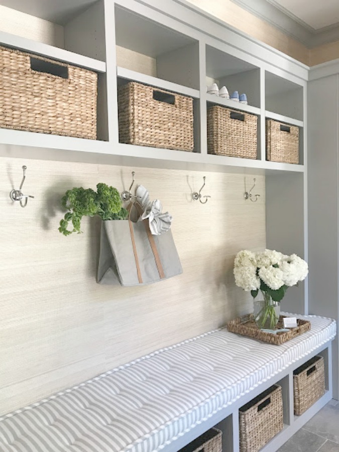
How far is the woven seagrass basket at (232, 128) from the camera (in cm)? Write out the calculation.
Edge pixels: (232, 109), (232, 156)
Real size ≈ 23.9 cm
Size in the image = 156 − 109 = 47 px
Focal length ≈ 400 px
Depth = focal length × real size / size in the image = 400 × 23.9 / 47 = 203.4 cm
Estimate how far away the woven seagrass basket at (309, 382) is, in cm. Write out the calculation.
Edge pixels: (322, 356), (296, 415)
Real size ≈ 37.7 cm
Size in the image = √((322 − 296)² + (415 − 356)²) = 64 px
Depth = focal length × real size / size in the image = 400 × 37.7 / 64 = 235.6 cm
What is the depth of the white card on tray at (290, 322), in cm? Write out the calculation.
Edge pixels: (282, 322), (297, 322)
Real size ≈ 8.5 cm
Size in the image = 297 − 282 = 15 px
Depth = focal length × real size / size in the image = 400 × 8.5 / 15 = 226.7 cm
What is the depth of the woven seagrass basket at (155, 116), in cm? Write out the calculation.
Edge pixels: (118, 116), (193, 116)
Real size ≈ 30.5 cm
Size in the image = 193 − 118 = 75 px
Depth = focal length × real size / size in the image = 400 × 30.5 / 75 = 162.7 cm
